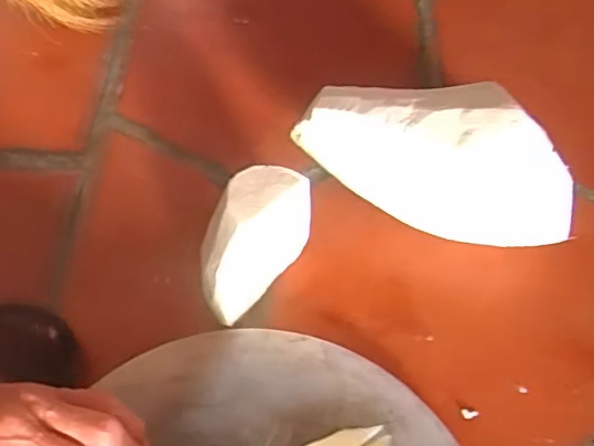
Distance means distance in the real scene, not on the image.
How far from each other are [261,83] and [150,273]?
0.657 ft

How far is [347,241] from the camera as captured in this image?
1.556 feet

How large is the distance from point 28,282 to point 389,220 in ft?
0.93

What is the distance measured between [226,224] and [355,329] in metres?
0.12

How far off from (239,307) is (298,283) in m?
0.05

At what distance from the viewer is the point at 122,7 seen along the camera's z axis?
1.973 ft

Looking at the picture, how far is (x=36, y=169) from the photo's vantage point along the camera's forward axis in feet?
1.72

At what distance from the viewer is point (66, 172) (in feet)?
1.71

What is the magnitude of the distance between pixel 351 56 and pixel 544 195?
0.24m

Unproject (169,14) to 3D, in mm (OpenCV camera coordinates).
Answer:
(-122, -198, 591)

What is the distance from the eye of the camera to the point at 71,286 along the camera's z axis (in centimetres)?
47.3

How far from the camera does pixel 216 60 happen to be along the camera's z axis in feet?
1.87

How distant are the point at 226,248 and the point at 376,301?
12.4 cm

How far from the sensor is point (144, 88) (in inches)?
21.89

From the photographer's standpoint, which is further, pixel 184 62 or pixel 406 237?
pixel 184 62

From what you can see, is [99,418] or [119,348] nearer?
[99,418]

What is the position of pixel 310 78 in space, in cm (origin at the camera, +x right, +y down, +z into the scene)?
(1.2, -12.9, 55.5)

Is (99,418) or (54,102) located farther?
(54,102)

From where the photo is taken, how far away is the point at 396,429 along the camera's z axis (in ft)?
1.29

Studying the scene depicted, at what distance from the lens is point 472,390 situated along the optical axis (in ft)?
1.37

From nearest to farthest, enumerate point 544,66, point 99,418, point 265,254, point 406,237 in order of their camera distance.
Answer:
point 99,418 < point 265,254 < point 406,237 < point 544,66

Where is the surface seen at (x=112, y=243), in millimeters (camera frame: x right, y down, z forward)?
(-144, 16, 485)

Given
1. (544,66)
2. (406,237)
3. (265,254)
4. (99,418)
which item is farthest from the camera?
(544,66)
